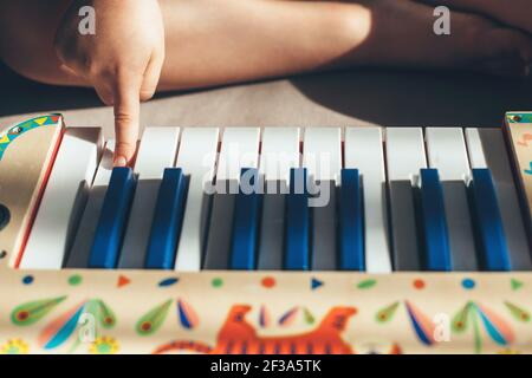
How distant is the blue piano key at x=297, y=222 from the white piano key at x=372, y=193 (inches)? -> 1.8 inches.
How far back from the lens is the blue piano key at x=297, y=222 (inches)? -> 21.4 inches.
Range to the white piano key at x=372, y=193 (inches)? -> 22.2 inches.
closest to cam between the surface at x=281, y=214 and the surface at x=278, y=60? -> The surface at x=281, y=214.
Find the distance between the surface at x=134, y=155 and the camera. [inches] -> 23.7 inches.
Give the depth of the surface at x=349, y=157 relative to the camera. [inches] -> 23.1 inches.
Quick check: how far is the surface at x=278, y=60 from the surface at x=281, y=214 (inches)? -> 7.5 inches.
